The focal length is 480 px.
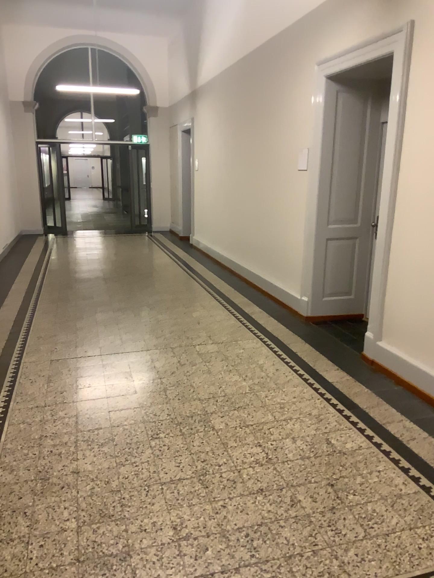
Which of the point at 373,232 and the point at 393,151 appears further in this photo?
the point at 373,232

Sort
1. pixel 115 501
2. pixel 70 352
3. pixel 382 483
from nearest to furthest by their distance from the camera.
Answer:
1. pixel 115 501
2. pixel 382 483
3. pixel 70 352

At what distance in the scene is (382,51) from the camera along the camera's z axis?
3.59 metres

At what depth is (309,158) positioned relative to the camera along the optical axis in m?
4.64

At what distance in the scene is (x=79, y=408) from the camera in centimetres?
309

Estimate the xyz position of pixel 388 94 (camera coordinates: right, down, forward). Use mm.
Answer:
(1316, -1433, 3645)

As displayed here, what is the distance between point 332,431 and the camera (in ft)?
9.37

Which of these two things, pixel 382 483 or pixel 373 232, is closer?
pixel 382 483

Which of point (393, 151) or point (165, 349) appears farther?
point (165, 349)

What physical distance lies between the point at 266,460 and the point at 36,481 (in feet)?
3.87

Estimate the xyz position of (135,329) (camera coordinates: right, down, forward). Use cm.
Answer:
(-77, 45, 459)

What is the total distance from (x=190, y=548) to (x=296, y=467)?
758 millimetres

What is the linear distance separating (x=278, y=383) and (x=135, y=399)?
3.38ft

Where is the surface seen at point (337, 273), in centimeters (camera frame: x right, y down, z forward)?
(124, -10, 491)

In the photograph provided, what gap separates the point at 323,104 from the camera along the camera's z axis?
445 cm

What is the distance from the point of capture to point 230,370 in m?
3.72

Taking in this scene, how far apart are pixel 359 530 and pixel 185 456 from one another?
0.96 m

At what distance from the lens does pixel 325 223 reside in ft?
15.5

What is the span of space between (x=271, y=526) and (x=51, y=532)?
945 mm

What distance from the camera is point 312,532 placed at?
6.72 feet

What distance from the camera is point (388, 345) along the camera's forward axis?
364 cm

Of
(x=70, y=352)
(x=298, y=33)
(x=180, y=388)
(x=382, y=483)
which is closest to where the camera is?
(x=382, y=483)

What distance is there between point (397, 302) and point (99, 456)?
2.35 meters
